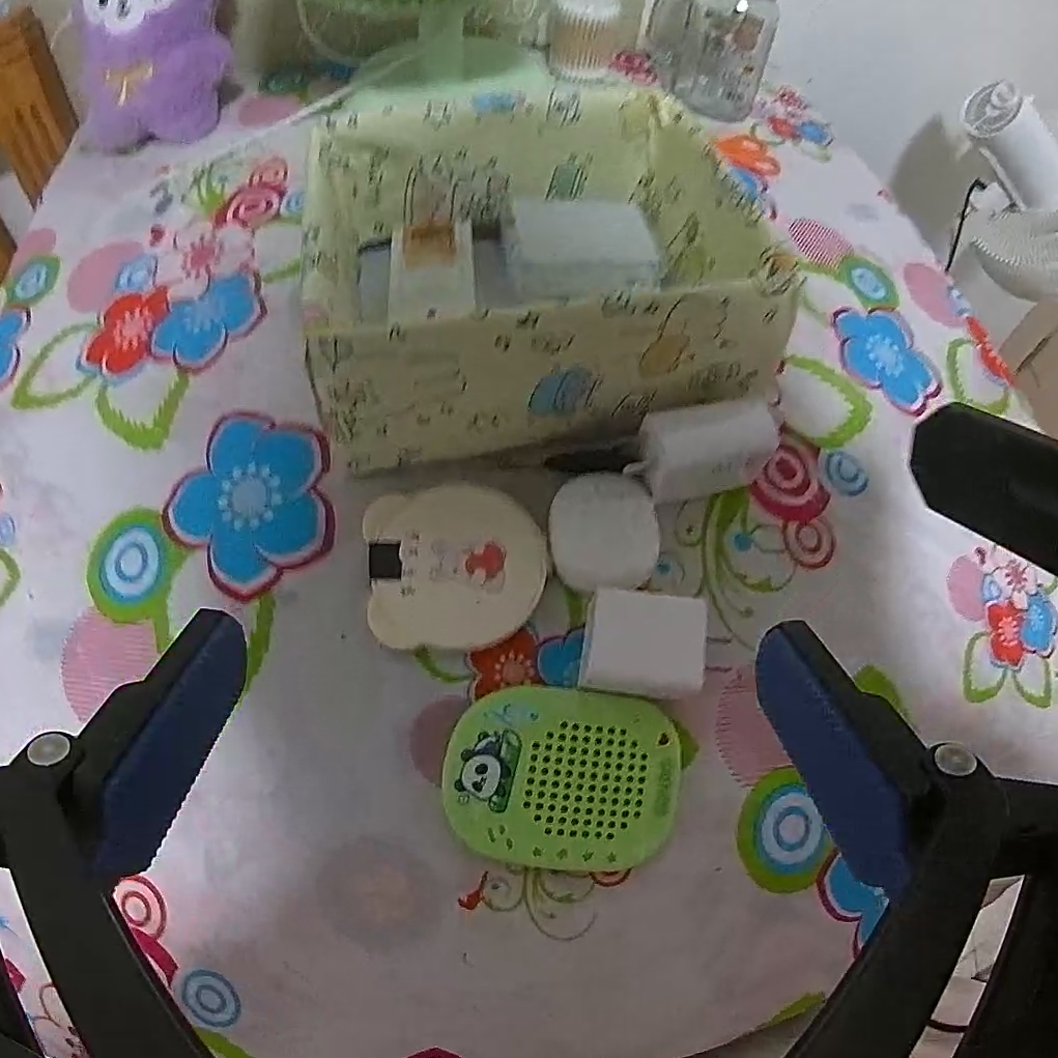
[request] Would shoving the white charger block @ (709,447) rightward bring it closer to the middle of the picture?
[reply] no
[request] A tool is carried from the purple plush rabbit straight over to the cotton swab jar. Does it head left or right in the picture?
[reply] right
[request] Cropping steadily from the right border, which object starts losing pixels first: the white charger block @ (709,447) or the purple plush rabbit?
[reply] the white charger block
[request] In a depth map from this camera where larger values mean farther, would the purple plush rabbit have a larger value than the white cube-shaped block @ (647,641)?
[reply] yes
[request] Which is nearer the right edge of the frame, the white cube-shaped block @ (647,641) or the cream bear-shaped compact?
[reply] the white cube-shaped block
